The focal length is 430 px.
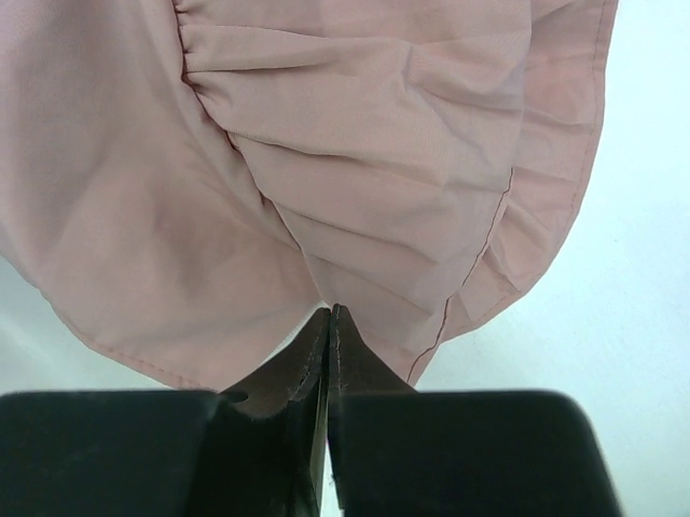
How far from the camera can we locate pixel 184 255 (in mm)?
168

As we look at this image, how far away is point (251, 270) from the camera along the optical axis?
17.9cm

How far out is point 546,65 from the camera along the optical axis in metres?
0.18

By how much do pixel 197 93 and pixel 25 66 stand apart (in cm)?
4.8

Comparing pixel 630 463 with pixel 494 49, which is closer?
pixel 494 49

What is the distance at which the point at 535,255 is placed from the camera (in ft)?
0.69

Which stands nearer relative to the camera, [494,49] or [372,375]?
[372,375]

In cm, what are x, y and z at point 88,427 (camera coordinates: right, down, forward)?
(-2.0, 1.3, 3.2)

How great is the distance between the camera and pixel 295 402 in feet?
0.22

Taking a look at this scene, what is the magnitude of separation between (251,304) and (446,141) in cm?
10.2

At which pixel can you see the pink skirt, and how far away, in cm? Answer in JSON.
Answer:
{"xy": [357, 162], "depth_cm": 13.5}

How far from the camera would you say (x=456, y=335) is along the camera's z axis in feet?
0.71

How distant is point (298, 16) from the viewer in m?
0.13

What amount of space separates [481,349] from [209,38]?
18.3 cm

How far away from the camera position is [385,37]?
0.12 meters

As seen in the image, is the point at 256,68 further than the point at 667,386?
No

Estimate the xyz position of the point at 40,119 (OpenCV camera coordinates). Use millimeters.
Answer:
(-95, -44, 131)

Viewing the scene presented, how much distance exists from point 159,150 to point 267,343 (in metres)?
0.09
